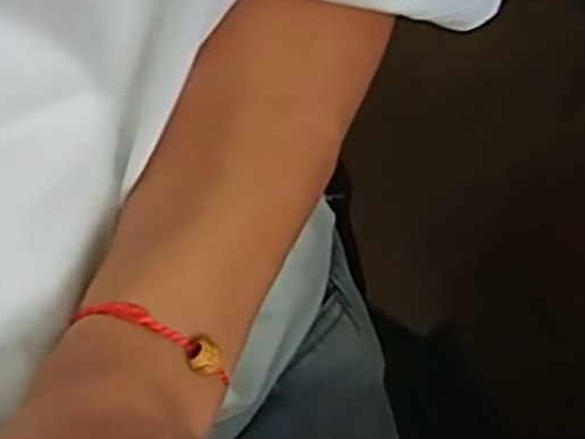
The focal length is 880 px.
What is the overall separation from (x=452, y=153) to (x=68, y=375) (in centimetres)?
52.2

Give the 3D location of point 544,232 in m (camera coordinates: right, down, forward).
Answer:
(0.185, 0.011, 0.658)

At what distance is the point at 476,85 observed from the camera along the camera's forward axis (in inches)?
26.99

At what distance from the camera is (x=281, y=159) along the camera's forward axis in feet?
0.934

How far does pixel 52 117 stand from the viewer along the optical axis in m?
0.253

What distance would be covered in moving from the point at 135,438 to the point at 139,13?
114 mm

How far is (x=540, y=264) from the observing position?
0.662m

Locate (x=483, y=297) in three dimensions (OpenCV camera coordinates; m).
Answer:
(0.150, 0.064, 0.702)

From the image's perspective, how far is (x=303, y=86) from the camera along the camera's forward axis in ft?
0.947

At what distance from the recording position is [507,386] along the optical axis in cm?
68.7

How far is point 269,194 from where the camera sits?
282 millimetres

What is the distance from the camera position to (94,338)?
0.241 meters

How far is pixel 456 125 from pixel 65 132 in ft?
1.604

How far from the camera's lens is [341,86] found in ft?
0.976

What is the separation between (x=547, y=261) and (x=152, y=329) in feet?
1.537

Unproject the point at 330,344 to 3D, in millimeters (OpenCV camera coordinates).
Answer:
(15, 53, 368)

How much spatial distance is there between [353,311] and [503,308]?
0.330 m
